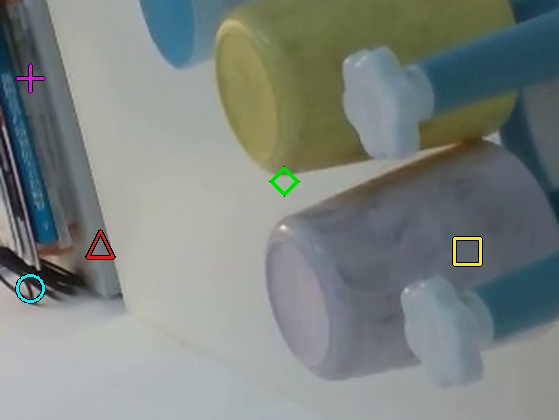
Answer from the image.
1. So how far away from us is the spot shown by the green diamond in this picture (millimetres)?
Depth: 730mm.
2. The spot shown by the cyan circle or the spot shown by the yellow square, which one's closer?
That's the spot shown by the yellow square.
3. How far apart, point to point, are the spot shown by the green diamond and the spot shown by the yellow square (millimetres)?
roughly 354mm
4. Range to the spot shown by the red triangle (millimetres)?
Depth: 1198mm.
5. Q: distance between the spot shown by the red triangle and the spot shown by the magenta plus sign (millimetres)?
Roughly 192mm.
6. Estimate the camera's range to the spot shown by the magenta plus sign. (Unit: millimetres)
It's roughly 1174mm from the lens.
